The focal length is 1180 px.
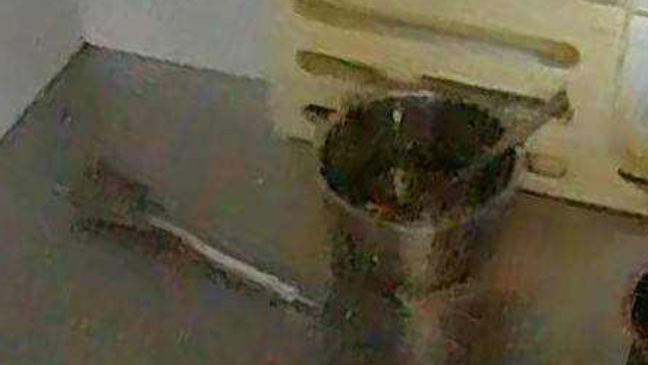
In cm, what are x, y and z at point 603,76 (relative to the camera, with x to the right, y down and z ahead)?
(21.9, -8.3, 91.2)

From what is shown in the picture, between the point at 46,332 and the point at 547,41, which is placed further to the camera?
the point at 46,332

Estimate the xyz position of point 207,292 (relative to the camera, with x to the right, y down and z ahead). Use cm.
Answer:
(-9.6, 9.1, 98.2)

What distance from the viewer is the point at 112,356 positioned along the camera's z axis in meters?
1.006

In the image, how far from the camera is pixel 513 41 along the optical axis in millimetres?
911

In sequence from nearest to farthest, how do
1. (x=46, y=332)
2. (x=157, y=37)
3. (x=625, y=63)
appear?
1. (x=625, y=63)
2. (x=46, y=332)
3. (x=157, y=37)

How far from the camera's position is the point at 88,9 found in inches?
44.51

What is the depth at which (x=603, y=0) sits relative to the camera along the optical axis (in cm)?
86.5

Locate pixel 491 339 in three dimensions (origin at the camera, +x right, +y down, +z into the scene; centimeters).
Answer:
(13.6, 12.7, 95.0)

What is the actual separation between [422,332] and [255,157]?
0.212 meters

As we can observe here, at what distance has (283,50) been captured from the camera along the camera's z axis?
988 mm

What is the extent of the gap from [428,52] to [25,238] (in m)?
0.365

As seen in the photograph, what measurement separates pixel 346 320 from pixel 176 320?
14.5 cm

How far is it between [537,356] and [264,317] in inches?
8.90

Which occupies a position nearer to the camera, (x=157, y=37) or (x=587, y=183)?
(x=587, y=183)

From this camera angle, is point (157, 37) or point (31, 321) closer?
point (31, 321)

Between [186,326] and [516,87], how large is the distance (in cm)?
33.5

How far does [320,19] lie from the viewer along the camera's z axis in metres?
0.963

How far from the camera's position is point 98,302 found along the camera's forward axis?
3.281 ft

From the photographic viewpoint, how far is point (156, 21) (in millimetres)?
1088

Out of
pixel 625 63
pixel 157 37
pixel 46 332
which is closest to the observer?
pixel 625 63

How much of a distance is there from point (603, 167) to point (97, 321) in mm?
442

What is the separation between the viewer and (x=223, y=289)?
38.69 inches
